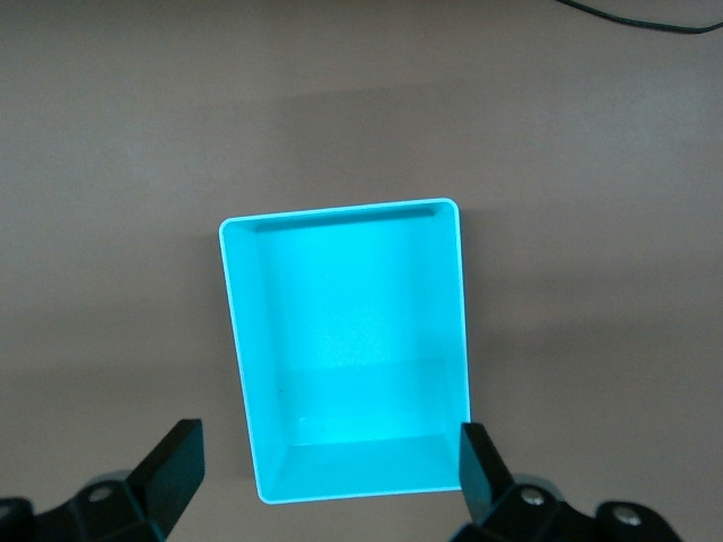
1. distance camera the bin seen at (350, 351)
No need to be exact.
From the viewpoint of this photo, the bin seen at (350, 351) is 21 in away.
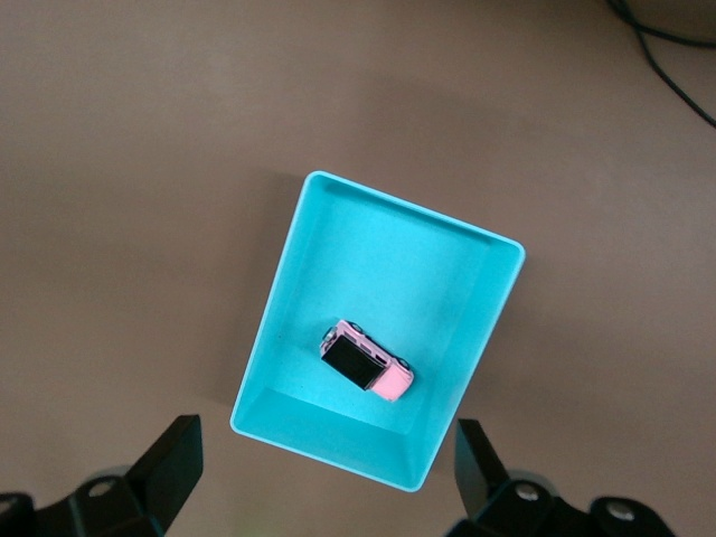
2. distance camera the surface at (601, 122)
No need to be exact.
From the viewpoint of this photo, the surface at (601, 122) is 20 in away.
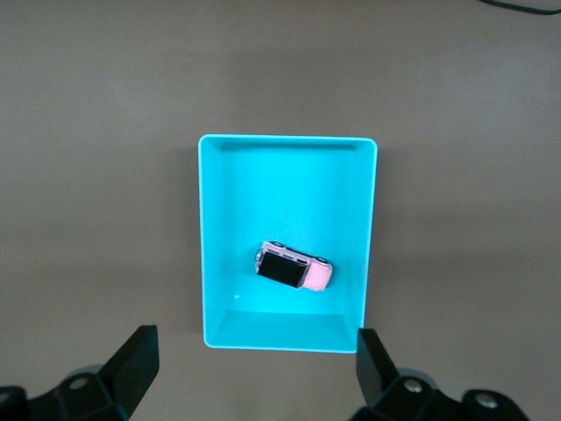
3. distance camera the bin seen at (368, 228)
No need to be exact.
From the viewpoint of this photo, the bin seen at (368, 228) is 18 in away.
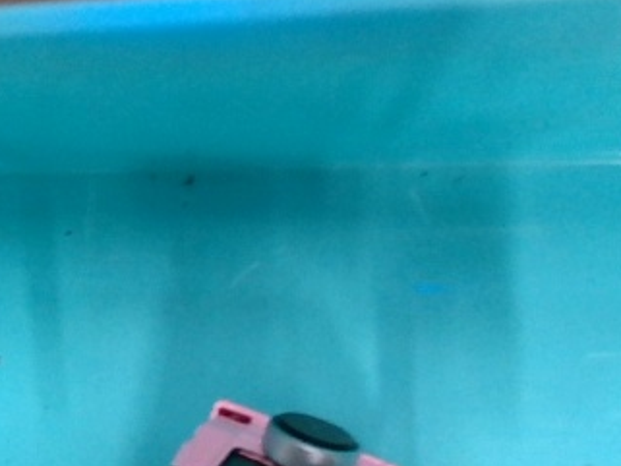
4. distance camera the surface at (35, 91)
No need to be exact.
From the viewpoint of this photo, the surface at (35, 91) is 6 in away.
